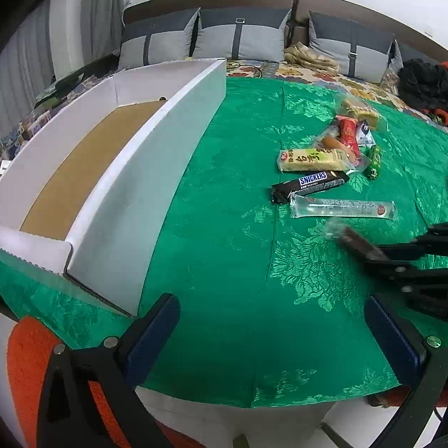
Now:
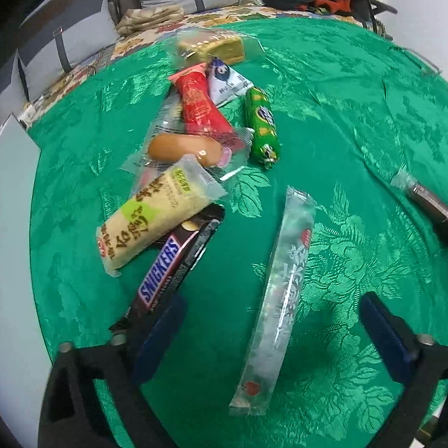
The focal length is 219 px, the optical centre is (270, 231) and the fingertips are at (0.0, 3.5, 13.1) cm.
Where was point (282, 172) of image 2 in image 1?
[376, 184]
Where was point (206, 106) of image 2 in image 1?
[353, 139]
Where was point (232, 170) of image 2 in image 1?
[355, 170]
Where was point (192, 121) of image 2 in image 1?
[344, 142]
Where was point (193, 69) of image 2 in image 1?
[352, 119]
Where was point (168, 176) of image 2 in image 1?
[334, 151]
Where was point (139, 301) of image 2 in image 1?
[298, 182]
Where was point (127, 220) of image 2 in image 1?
[307, 154]
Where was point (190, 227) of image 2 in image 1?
[333, 174]
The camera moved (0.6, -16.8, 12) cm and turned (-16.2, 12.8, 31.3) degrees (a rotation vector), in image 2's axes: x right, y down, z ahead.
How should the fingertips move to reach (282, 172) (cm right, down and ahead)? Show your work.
Same point in image 1: (376, 184)
Lens distortion: too large to triangulate
Depth by eye ≈ 17.4 cm
Right of the camera ≈ 0.9 cm
Down from the camera ≈ -4.9 cm
Offset = (right, down, depth) - fingertips = (0.9, -4.9, 17.4) - (0.0, 3.5, 13.1) = (0.9, -8.4, 4.3) cm
Would closing now pinch that exact spot? no
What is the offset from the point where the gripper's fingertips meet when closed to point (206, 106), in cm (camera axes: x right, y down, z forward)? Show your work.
Same point in image 1: (353, 139)
Lens distortion: too large to triangulate
Depth by eye ≈ 16.7 cm
Right of the camera ≈ -5.8 cm
Down from the camera ≈ -11.3 cm
Offset = (right, down, depth) - fingertips = (-5.8, -11.3, 16.7) - (0.0, 3.5, 13.1) = (-5.8, -14.8, 3.6) cm
Would closing now pinch that exact spot? no
